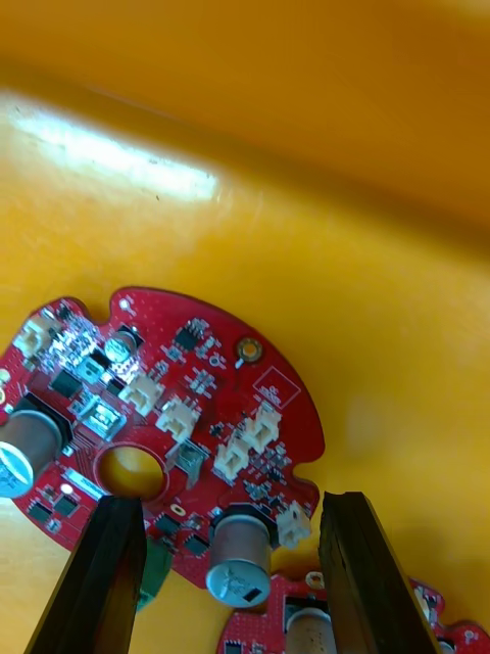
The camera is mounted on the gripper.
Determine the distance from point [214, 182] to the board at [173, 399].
5.5 cm
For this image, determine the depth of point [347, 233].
10.3 cm
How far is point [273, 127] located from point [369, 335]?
5.9 cm
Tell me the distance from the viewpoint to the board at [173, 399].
10.2 cm
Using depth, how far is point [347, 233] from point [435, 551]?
10.2 cm
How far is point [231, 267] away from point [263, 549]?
7.6 cm
